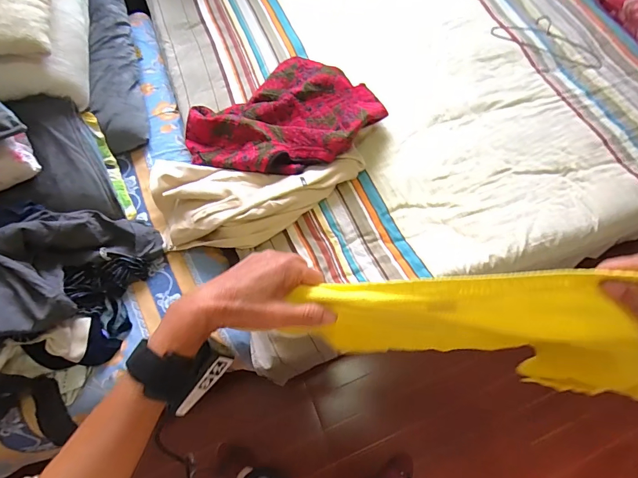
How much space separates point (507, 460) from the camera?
1.196 meters

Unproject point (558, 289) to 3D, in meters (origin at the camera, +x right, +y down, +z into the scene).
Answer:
(0.192, 0.040, 0.298)

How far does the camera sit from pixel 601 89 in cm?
113.7

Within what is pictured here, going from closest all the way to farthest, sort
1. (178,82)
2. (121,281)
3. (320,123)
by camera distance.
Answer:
(121,281), (320,123), (178,82)

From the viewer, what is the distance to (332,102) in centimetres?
109.0

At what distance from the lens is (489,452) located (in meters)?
1.227

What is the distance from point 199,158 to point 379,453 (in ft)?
3.392

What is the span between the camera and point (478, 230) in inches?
39.77

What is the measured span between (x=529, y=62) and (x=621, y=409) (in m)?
1.066

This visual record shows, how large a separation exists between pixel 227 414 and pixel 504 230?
38.42 inches

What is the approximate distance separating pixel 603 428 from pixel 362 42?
1420 millimetres

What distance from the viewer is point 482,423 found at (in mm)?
1260

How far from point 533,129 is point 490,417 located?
93.5cm

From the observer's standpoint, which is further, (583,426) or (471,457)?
(471,457)

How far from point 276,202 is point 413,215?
0.378 m

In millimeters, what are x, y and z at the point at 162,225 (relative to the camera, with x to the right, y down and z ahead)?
(-448, -39, 1068)

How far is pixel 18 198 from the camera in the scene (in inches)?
35.02

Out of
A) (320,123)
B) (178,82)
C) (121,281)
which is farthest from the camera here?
(178,82)

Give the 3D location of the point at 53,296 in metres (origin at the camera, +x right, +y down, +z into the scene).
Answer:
(-0.578, 0.126, 0.811)

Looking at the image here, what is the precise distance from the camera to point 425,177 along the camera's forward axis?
106.4 centimetres

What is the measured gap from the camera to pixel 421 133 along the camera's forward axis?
3.687 ft

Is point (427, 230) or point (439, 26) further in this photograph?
point (439, 26)
